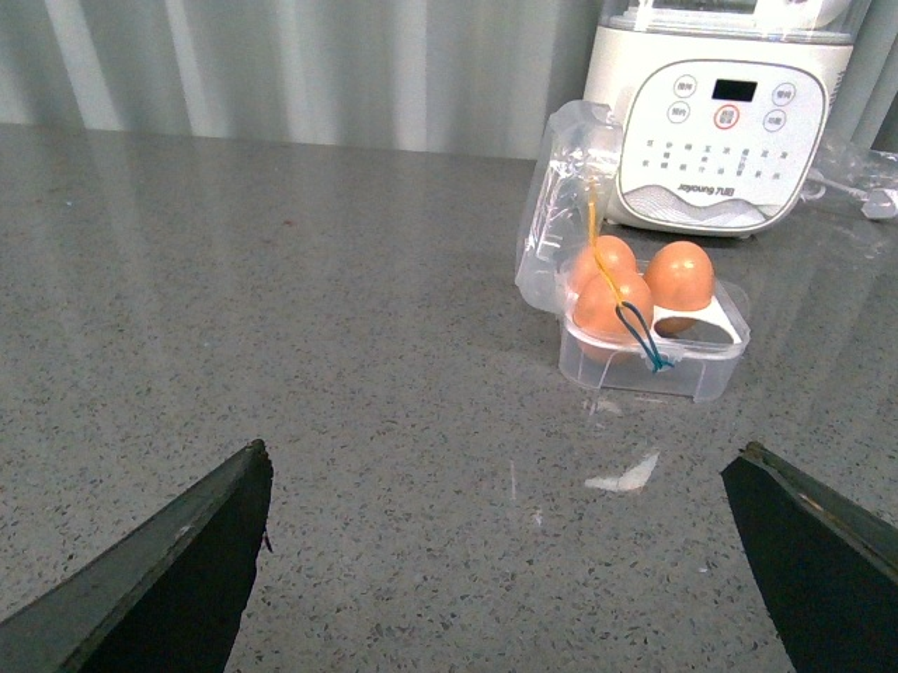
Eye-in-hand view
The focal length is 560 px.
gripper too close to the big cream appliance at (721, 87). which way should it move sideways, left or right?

left

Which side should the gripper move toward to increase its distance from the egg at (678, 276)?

left

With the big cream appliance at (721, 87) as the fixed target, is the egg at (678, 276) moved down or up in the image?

up

